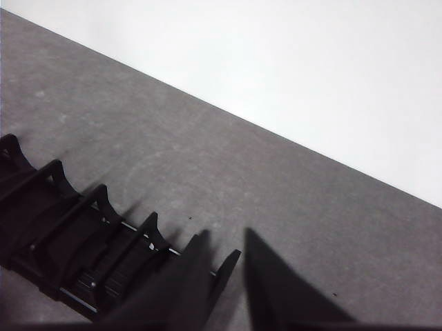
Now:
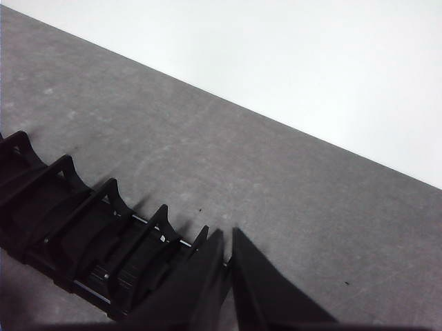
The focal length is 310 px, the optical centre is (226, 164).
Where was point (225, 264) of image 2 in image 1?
[213, 273]
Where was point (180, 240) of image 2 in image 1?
[169, 248]
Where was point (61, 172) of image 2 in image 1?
[50, 177]
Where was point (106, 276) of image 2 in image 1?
[92, 284]
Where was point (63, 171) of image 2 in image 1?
[52, 176]
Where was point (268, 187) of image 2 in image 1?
[258, 197]
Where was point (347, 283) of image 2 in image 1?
[335, 294]
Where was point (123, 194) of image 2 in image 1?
[113, 200]
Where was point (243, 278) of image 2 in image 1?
on the gripper
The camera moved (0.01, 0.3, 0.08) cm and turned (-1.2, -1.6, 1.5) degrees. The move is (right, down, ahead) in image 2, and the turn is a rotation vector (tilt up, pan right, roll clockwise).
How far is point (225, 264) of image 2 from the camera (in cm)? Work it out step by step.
Same point in image 1: (213, 273)
Lens distortion: small
With the camera's turn undone = (213, 273) rotated by (1.2, 1.6, -1.5) degrees = (224, 266)
Shift in y = 266 - 264 = 2 px, too small to triangulate
Estimated depth ~ 38.7 cm
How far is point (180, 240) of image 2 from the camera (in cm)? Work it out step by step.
Same point in image 1: (169, 248)
Lens distortion: small
With the camera's turn undone = (169, 248) rotated by (1.2, 1.6, -1.5) degrees = (180, 242)
Shift in y = 242 - 240 = 2 px, too small to triangulate
Estimated depth ~ 39.4 cm
